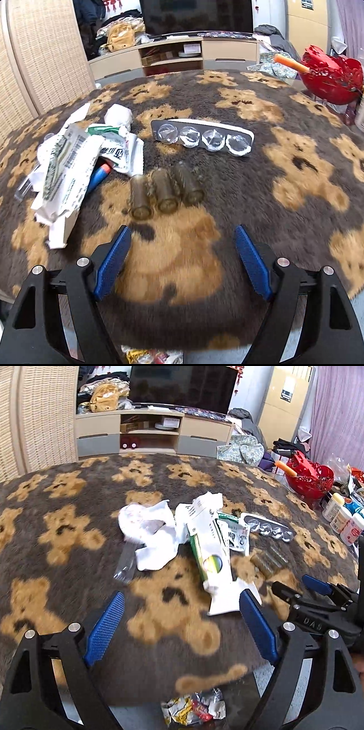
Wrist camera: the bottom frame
[INFO] less depth (the spot at (225, 495) vs the crumpled wrappers at (211, 545)): The crumpled wrappers at (211, 545).
[INFO] less depth (the spot at (222, 474) vs the spot at (234, 629)): The spot at (234, 629).
[INFO] less depth (the spot at (229, 438) vs the spot at (111, 646)): The spot at (111, 646).
[INFO] sensor-to-spot at (203, 660) distance: 5.7 in.
[INFO] estimated depth of the spot at (155, 663): 5.4 in.
